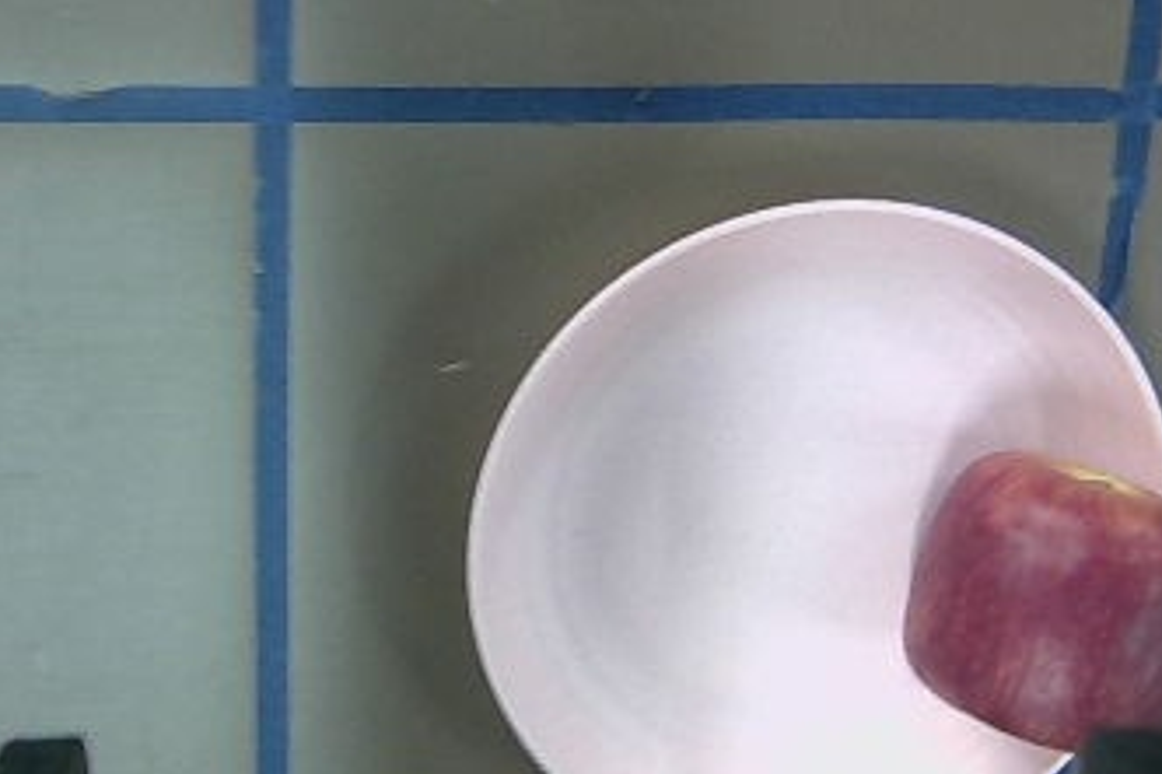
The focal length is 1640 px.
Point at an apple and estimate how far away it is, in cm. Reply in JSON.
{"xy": [1058, 586], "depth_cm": 41.6}
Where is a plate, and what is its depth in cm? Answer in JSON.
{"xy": [726, 453], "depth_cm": 47.2}
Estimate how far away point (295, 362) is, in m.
0.46
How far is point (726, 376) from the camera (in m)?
0.47
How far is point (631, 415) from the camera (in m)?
0.47
